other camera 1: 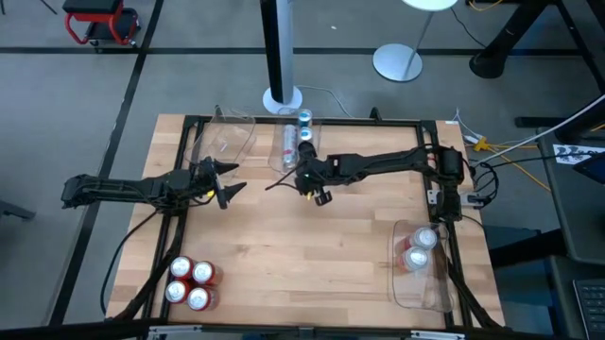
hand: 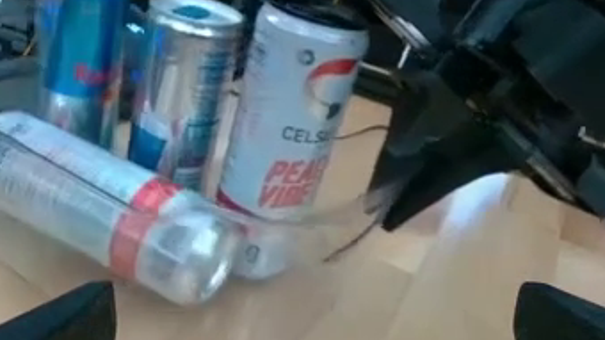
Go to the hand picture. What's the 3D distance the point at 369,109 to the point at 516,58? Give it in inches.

~18.6 inches

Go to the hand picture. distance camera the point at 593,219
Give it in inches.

~23.6 inches

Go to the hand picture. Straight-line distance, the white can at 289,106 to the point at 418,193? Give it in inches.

~3.3 inches

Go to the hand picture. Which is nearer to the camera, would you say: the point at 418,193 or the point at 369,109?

the point at 418,193

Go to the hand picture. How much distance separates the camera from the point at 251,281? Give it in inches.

~14.5 inches

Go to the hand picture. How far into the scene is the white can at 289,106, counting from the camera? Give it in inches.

~11.8 inches

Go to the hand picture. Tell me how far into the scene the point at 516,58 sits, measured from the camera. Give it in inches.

~10.8 inches

